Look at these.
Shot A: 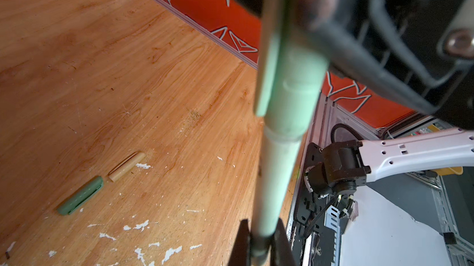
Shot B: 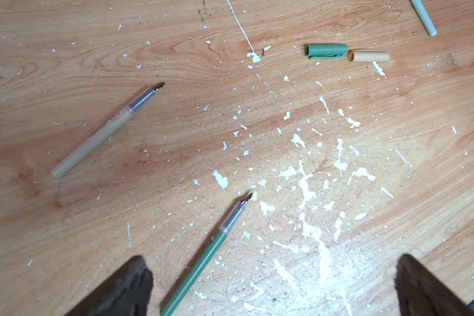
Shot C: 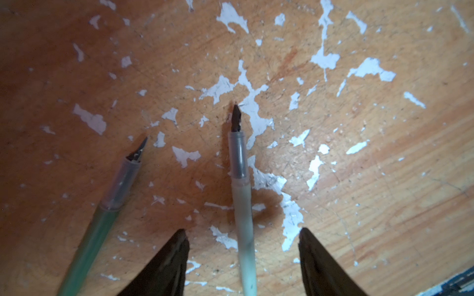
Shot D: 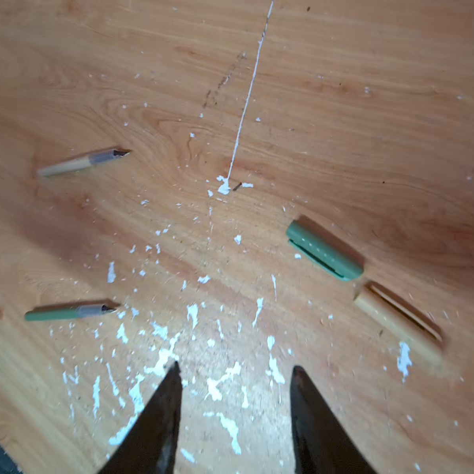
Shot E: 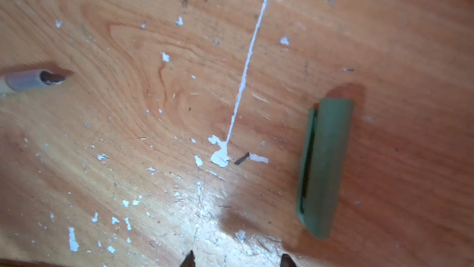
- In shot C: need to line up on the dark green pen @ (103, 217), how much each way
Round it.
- 0.08 m to the left and 0.01 m up
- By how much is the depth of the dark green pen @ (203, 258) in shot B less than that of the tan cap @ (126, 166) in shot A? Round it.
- 0.08 m
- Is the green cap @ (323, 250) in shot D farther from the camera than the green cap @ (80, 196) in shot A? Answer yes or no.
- No
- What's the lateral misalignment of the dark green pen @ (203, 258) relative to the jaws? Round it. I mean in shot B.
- 0.06 m to the left
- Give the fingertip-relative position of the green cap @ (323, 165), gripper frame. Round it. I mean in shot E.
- 0.04 m to the right, 0.05 m up and 0.01 m forward
